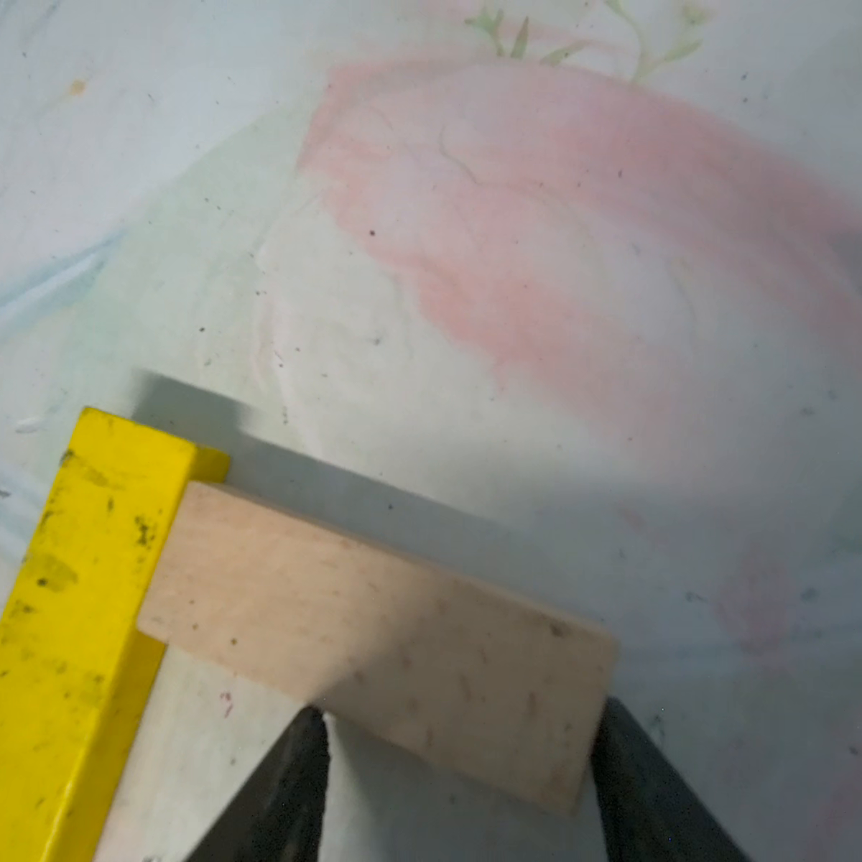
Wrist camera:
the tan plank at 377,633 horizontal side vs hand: Left
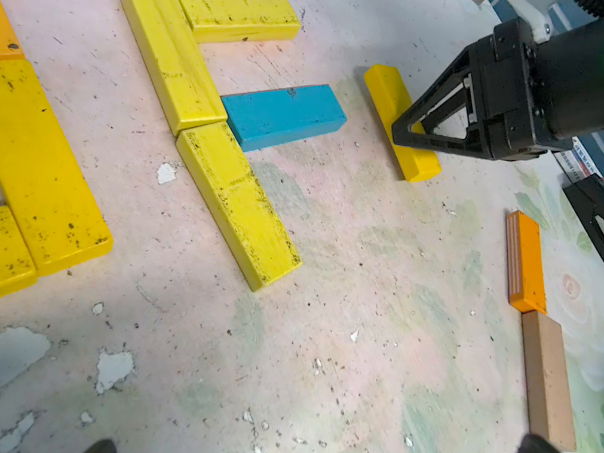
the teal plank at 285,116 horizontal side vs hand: Left
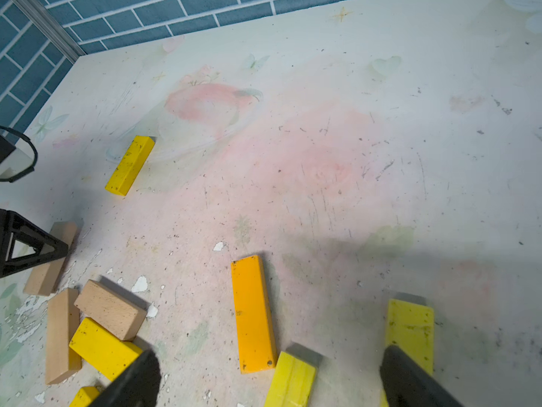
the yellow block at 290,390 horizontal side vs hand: Right
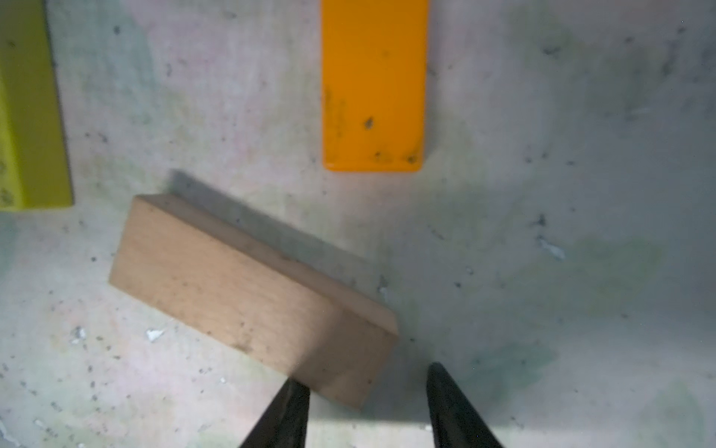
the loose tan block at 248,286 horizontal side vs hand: Left
